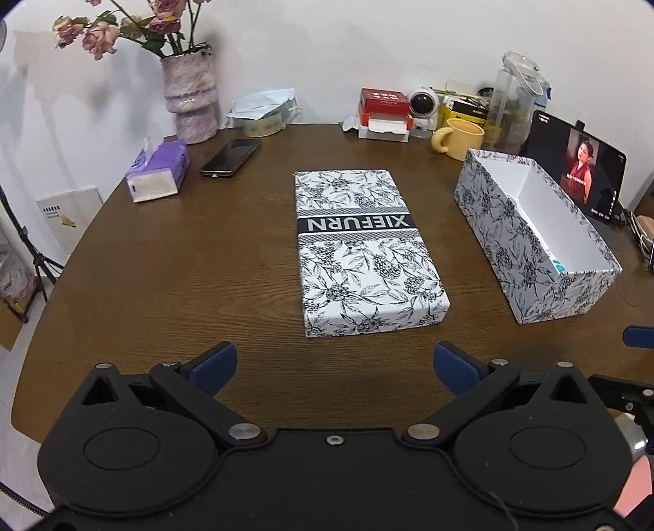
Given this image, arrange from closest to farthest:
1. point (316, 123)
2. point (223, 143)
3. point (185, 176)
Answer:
point (185, 176) → point (223, 143) → point (316, 123)

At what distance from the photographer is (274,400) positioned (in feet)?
0.901

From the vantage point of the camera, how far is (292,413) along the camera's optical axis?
0.876 feet

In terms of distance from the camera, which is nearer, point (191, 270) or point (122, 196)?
point (191, 270)

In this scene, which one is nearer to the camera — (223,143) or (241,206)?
(241,206)

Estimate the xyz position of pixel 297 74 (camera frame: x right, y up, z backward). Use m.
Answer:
(-0.091, 0.479, -0.636)

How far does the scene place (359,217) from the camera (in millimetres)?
403

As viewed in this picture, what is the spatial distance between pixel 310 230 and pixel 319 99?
491mm

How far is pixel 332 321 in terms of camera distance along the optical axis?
0.304 m

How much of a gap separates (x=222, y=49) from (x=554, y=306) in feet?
2.752

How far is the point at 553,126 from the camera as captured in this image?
491mm

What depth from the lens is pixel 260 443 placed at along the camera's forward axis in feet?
0.182

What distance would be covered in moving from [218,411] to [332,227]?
0.334 meters

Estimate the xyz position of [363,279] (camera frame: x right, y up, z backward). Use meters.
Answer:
(0.032, -0.010, -0.332)

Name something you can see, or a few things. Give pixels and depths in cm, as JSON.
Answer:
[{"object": "round dark wooden tabletop", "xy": [184, 277], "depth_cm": 37.1}]

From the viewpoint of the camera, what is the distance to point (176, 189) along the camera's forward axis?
48.5 cm

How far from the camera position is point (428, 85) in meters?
0.657

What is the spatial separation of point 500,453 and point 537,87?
0.757 meters
